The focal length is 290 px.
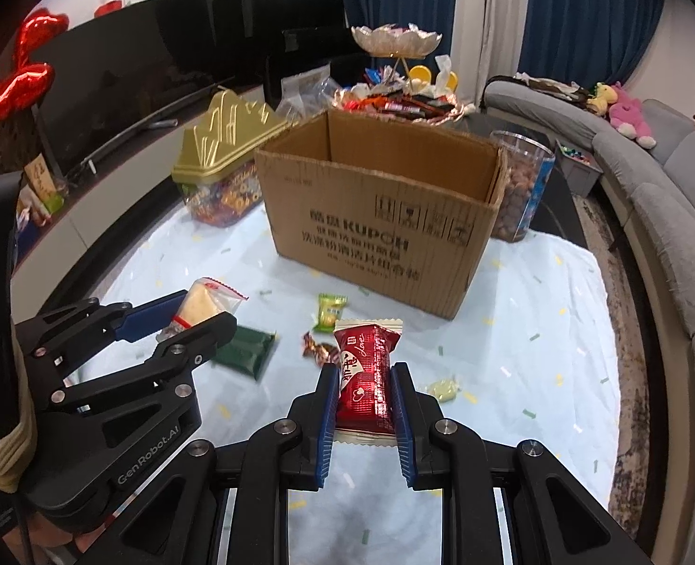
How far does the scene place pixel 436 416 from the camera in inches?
3.11

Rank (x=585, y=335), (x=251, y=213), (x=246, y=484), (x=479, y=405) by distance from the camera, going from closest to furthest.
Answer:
(x=246, y=484), (x=479, y=405), (x=585, y=335), (x=251, y=213)

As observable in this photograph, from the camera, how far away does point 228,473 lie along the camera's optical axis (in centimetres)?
6.0

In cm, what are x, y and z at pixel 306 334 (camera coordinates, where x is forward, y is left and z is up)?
(27.8, 4.0, -5.1)

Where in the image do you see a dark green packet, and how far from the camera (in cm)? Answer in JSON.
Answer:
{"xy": [244, 353], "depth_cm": 27.2}

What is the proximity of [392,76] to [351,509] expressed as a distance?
3.567 feet

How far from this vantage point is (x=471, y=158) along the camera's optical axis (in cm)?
29.2

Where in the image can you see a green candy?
(331, 313)

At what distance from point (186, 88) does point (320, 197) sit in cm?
168.5

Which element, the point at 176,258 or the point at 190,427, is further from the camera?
the point at 176,258

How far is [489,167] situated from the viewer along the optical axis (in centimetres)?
28.8

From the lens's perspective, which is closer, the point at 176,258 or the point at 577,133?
the point at 176,258

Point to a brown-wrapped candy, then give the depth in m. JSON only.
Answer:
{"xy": [319, 351], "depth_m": 0.265}

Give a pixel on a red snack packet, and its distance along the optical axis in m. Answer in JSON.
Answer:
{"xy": [364, 374], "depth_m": 0.108}

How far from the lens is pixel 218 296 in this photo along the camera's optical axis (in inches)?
6.45

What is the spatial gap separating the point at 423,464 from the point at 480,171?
1.064 ft

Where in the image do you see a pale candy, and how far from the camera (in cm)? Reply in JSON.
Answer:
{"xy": [442, 388], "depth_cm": 24.2}

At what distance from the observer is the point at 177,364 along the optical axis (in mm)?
102

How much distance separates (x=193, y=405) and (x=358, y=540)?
186mm

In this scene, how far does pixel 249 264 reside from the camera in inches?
14.40

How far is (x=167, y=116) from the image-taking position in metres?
1.18

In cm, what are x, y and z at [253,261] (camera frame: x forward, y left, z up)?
(36.8, 12.3, 2.8)
